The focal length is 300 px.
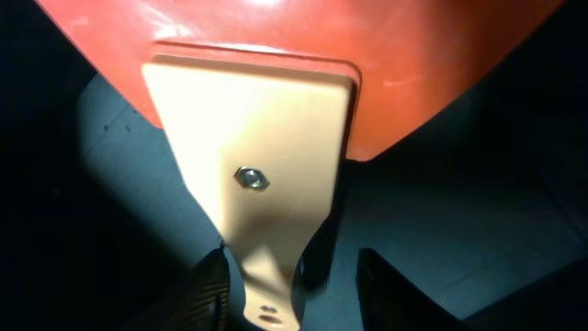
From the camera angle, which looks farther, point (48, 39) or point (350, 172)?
point (350, 172)

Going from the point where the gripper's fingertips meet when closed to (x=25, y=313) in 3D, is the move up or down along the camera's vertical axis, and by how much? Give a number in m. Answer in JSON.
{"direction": "down", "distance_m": 0.024}

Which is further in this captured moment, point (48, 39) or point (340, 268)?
point (340, 268)

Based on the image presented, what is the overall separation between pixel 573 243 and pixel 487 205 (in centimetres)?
3.8

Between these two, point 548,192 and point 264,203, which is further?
point 548,192

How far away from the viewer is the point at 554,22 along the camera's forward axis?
0.101 m

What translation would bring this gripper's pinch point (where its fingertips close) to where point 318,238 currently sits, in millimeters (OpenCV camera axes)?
(12, -1, 40)

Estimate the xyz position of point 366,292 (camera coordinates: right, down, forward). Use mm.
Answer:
(21, 37, 85)

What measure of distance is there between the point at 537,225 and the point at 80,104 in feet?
0.648

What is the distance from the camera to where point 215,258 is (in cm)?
8.3

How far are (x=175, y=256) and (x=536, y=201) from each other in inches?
6.29

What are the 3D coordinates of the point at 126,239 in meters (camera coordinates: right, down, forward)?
(-0.082, 0.037, 0.147)

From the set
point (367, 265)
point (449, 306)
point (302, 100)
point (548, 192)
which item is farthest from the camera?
point (449, 306)

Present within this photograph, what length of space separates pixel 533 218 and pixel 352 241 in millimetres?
73

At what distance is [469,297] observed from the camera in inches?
5.25

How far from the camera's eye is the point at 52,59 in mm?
96

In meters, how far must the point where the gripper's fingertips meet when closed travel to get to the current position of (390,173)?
0.058

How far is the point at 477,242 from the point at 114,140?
0.536ft

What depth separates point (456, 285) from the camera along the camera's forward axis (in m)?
0.133

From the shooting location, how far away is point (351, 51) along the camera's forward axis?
0.042 metres

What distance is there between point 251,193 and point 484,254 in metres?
0.116

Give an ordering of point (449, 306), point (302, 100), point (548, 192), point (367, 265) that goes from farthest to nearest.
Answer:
point (449, 306), point (548, 192), point (367, 265), point (302, 100)

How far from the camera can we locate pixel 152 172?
0.134m

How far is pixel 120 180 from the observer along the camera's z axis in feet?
0.451

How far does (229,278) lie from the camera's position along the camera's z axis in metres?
0.095

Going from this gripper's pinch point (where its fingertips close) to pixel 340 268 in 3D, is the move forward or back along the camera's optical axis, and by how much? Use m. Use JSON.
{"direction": "forward", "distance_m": 0.043}

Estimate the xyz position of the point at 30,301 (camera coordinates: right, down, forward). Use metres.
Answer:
(-0.106, 0.056, 0.120)
